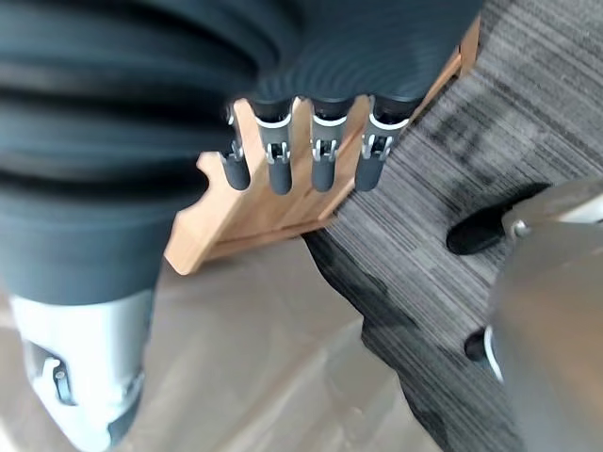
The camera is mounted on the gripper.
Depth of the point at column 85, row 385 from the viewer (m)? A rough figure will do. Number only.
0.08

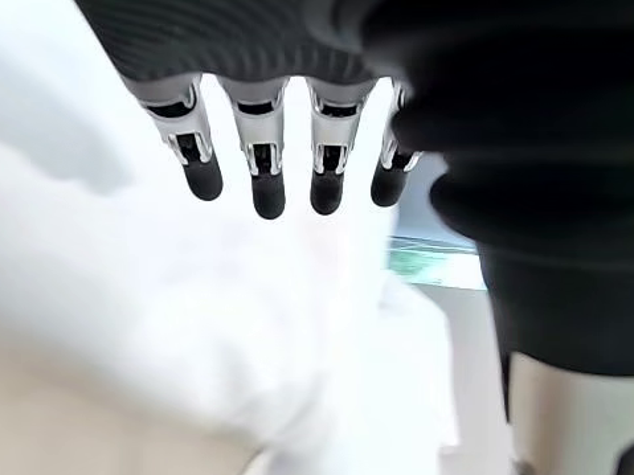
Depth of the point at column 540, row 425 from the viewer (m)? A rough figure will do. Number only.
0.07

